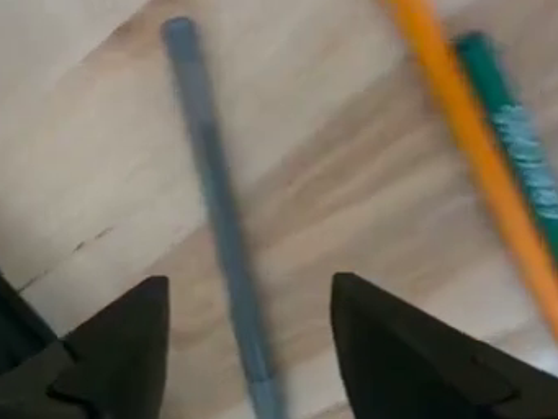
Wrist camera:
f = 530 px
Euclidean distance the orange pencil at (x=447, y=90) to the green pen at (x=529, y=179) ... 0.03 metres
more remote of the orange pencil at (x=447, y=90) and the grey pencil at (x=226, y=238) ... The grey pencil
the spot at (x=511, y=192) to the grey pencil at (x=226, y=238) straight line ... 0.08 metres
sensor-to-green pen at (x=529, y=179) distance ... 0.15 metres
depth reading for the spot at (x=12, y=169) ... 0.16 metres
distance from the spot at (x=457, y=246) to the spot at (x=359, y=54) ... 0.06 metres
